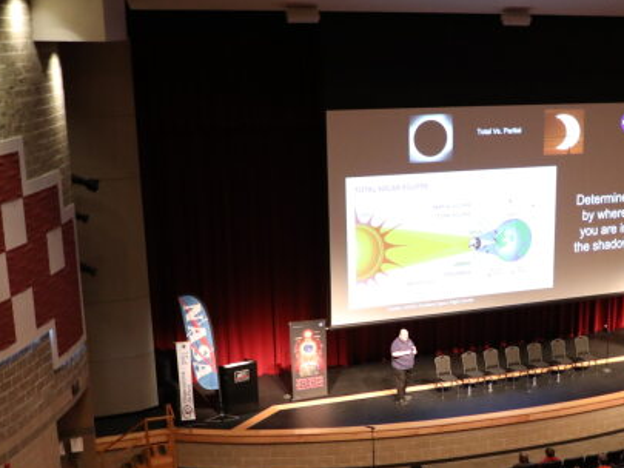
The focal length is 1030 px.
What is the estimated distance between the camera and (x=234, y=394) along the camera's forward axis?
1650 centimetres

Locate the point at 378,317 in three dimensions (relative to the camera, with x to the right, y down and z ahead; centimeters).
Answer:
(115, 145, 1776)

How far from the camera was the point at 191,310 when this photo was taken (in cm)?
1647

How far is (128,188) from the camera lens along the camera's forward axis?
16618mm

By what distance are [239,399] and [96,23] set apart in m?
6.12

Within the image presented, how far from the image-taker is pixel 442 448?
15729 mm

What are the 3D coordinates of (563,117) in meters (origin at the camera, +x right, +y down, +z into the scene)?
(4.57, -2.13, 18.54)

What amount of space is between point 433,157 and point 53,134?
21.2ft

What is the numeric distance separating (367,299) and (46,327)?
19.3 ft

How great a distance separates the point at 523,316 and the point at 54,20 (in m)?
10.2

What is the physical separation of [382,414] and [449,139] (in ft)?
16.2

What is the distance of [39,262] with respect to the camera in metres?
13.5

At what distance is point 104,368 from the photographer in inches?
658

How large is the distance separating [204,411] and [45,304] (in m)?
3.93

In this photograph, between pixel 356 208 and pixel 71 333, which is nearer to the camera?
pixel 71 333

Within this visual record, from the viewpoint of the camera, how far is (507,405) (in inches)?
652

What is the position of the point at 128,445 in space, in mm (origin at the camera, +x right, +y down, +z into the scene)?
(-2636, 3105, 15342)

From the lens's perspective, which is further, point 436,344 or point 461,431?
point 436,344

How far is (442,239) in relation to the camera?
18.0 metres

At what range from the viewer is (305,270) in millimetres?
18358
